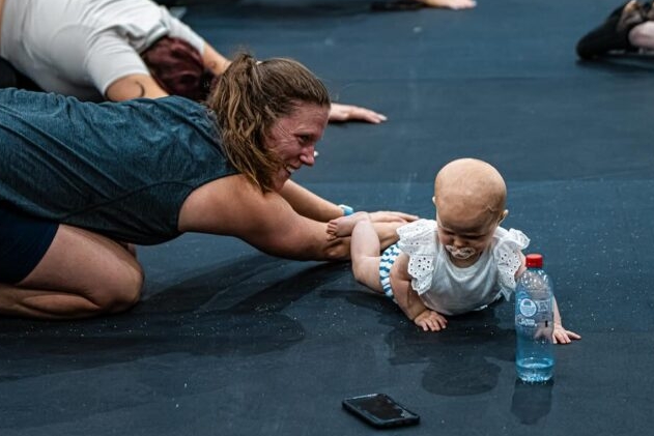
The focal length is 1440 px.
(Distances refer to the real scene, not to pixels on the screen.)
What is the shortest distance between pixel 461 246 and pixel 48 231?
1.04 meters

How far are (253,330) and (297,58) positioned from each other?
2403mm

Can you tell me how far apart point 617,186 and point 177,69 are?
149cm

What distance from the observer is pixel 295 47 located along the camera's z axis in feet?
19.7

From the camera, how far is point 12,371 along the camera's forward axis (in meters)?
3.49

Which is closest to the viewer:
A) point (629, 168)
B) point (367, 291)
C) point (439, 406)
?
point (439, 406)

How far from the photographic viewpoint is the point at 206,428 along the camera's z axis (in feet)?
10.4

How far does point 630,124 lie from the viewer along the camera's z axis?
493 cm

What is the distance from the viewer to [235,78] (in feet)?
11.7

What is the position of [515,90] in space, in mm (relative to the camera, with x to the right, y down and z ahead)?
(701, -474, 5339)

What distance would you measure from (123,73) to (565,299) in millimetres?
1711

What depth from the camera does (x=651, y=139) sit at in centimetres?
478

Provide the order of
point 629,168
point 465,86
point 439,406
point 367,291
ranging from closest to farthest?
point 439,406 < point 367,291 < point 629,168 < point 465,86

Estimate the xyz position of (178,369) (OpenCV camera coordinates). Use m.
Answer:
(-0.35, 0.36, 3.45)

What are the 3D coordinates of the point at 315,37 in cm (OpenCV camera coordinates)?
(-5, -77, 612)

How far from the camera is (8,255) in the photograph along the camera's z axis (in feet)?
11.8

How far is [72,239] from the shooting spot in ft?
11.9

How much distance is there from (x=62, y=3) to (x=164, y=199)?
4.72 feet

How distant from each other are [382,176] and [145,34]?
92cm

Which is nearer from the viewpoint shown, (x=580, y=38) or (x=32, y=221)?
(x=32, y=221)

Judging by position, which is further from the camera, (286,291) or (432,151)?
(432,151)

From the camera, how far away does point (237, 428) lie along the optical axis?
125 inches
